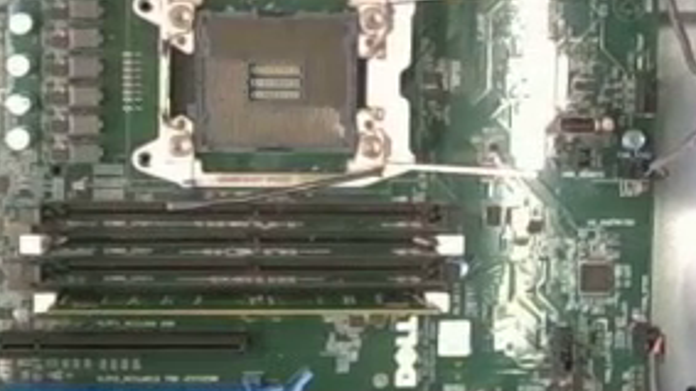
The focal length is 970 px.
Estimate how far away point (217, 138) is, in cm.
35.2
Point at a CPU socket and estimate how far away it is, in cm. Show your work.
Pixel: (284, 70)
Opposite edges: (161, 83), (399, 83)
Span in the image = 399 - 161 = 238 px
Actual span ≈ 8.5 cm
Depth = focal length * actual span / span in the image = 970 * 8.5 / 238 = 34.6 cm
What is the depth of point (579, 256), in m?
0.36
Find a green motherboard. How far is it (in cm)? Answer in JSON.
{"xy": [247, 119], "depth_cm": 35.2}
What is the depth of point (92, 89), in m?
0.35
